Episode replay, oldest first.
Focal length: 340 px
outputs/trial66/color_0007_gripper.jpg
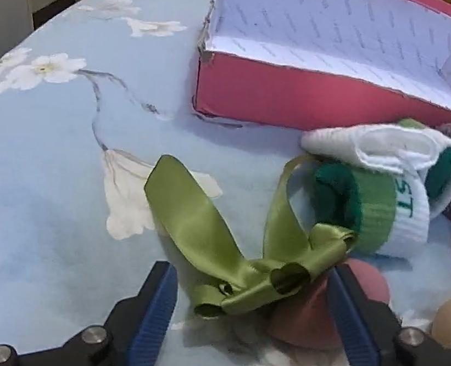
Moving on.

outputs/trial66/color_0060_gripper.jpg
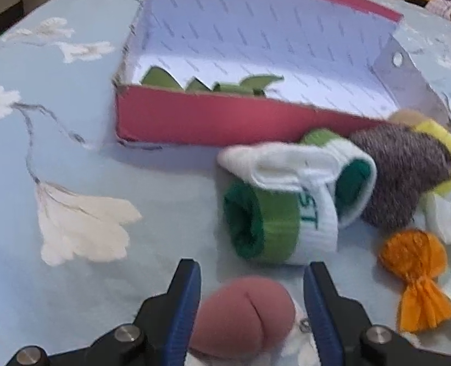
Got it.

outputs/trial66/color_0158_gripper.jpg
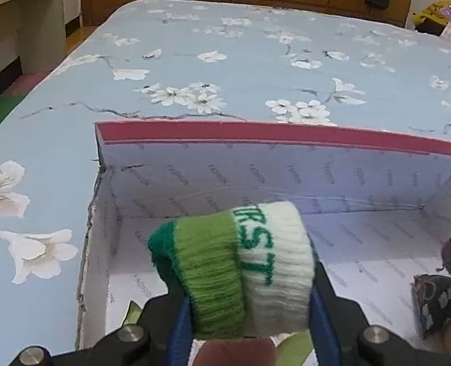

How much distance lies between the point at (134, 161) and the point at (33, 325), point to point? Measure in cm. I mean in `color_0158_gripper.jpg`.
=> About 12.8 cm, straight-line.
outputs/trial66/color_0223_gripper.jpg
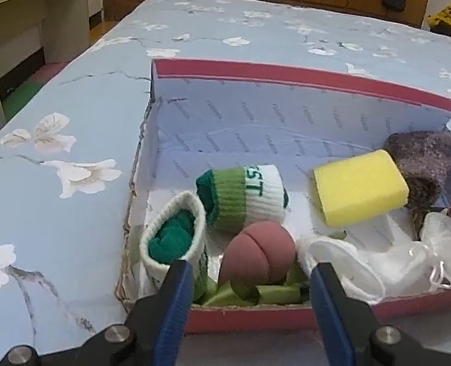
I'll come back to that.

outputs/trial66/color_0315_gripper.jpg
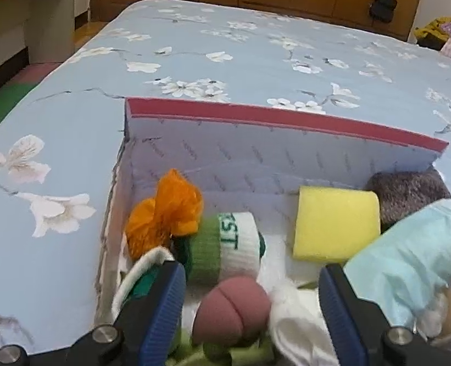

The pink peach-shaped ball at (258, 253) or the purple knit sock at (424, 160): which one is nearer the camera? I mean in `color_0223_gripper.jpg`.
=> The pink peach-shaped ball is nearer.
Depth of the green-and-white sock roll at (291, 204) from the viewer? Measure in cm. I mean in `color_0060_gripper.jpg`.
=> I'd say 17.1 cm.
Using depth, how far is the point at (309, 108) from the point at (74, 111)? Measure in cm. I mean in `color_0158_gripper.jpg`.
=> Approximately 31.6 cm.
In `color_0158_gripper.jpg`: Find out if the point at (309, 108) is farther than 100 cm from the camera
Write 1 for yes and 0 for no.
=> 0
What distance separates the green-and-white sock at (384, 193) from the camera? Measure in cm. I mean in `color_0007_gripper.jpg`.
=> Close to 14.7 cm.
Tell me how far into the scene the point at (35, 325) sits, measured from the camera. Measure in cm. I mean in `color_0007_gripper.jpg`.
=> 11.4 cm, roughly.
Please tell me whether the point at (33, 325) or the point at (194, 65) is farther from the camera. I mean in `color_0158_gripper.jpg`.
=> The point at (194, 65), it's more distant.
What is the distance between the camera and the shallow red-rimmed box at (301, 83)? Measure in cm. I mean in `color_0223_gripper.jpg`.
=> The depth is 25.0 cm.
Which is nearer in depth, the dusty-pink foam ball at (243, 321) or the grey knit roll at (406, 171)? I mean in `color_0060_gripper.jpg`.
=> The dusty-pink foam ball is closer to the camera.
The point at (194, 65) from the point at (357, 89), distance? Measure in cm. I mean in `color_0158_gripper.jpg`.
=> approx 28.7 cm
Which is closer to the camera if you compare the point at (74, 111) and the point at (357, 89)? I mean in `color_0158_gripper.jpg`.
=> The nearer one is the point at (74, 111).
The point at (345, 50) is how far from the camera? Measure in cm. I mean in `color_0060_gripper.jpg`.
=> Estimated at 35.5 cm.
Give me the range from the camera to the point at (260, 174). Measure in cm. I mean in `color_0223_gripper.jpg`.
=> 23.0 cm from the camera.
